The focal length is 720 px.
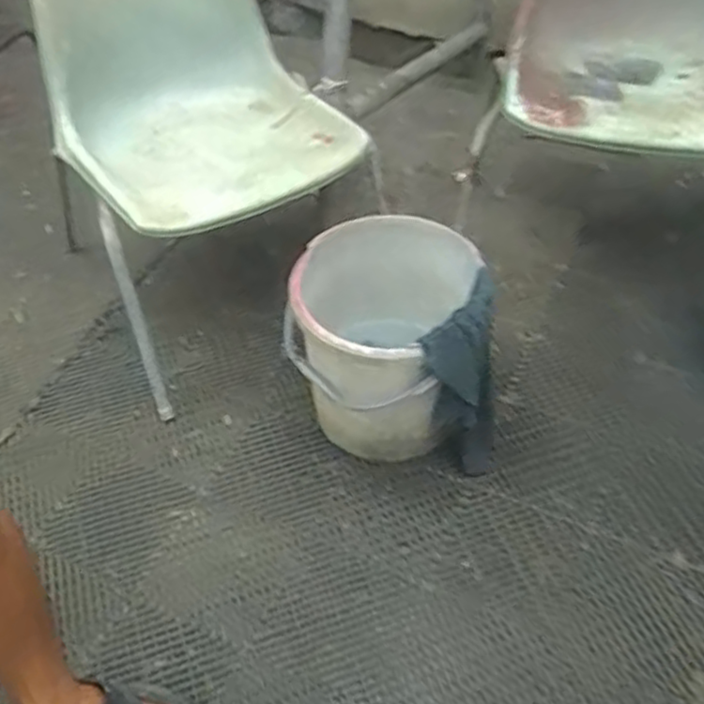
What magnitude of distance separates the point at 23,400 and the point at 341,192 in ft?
2.407

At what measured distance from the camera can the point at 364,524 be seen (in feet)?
3.755

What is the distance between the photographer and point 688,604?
3.444ft

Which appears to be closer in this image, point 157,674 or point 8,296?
point 157,674

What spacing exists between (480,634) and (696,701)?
0.292 m

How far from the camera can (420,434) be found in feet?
3.769

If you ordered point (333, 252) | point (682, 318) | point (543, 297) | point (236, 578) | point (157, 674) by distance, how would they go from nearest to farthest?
point (157, 674) → point (236, 578) → point (333, 252) → point (682, 318) → point (543, 297)

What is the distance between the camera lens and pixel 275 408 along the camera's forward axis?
131.4 centimetres

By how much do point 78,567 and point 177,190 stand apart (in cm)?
62.7

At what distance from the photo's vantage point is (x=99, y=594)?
107.6 cm

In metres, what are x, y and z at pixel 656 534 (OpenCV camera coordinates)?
(0.471, 0.284, 1.123)

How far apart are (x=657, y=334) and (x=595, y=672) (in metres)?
0.655

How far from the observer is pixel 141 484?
1.218 metres

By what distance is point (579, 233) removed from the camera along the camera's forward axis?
5.173 ft

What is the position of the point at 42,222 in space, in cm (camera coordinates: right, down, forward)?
(-70.4, -29.1, 164.6)

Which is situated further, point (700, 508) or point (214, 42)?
point (214, 42)

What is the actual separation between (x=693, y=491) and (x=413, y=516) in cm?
45.5

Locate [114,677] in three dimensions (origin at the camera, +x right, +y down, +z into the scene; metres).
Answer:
(-0.335, 0.460, 0.992)

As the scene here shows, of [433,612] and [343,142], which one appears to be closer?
[433,612]

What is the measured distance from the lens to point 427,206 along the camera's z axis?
5.280 feet

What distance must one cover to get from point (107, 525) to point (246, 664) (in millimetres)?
337

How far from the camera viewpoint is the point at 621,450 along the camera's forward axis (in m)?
1.225

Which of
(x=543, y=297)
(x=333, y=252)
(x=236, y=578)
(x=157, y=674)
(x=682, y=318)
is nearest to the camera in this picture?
(x=157, y=674)
